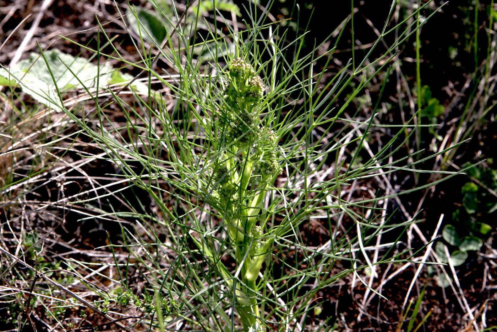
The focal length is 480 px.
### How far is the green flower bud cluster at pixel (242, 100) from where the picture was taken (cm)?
It's roughly 39.6 centimetres from the lens.

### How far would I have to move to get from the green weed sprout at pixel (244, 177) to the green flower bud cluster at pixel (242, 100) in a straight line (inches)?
About 2.6 inches.

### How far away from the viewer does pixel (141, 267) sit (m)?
It's 0.571 metres away.

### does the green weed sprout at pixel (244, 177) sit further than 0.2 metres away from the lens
Yes

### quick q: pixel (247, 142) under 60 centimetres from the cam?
Yes

